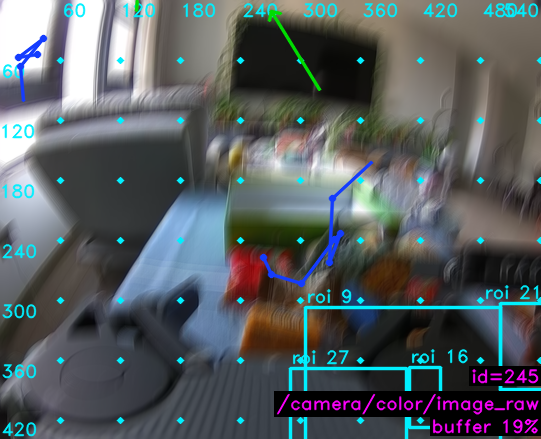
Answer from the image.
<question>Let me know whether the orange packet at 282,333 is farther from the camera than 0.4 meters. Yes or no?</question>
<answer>No.</answer>
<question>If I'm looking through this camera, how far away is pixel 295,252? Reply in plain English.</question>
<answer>From where the picture was taken, pixel 295,252 is about 0.4 meters away.</answer>
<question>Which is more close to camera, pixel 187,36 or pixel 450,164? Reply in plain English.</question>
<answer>Out of pixel 187,36 and pixel 450,164, closest to the camera is pixel 187,36.</answer>
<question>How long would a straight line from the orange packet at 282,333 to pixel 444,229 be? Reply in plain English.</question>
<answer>Measured in 3D, the distance from the orange packet at 282,333 to pixel 444,229 is 1.1 meters.</answer>
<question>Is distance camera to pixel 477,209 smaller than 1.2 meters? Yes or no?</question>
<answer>No.</answer>
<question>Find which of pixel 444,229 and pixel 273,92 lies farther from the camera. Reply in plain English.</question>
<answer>Of pixel 444,229 and pixel 273,92, the one with the larger depth is pixel 273,92.</answer>
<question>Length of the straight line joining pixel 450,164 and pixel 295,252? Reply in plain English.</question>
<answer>Straight-line distance, pixel 450,164 to pixel 295,252: 3.3 meters.</answer>
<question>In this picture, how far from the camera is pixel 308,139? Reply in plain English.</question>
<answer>The z-distance from the camera to pixel 308,139 is 1.5 meters.</answer>
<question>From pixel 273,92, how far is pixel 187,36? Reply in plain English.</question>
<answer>Pixel 273,92 and pixel 187,36 sit about 1.1 meters from each other.</answer>
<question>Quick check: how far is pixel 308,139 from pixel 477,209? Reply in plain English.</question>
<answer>A string stretched from pixel 308,139 to pixel 477,209 would measure 2.5 meters.</answer>
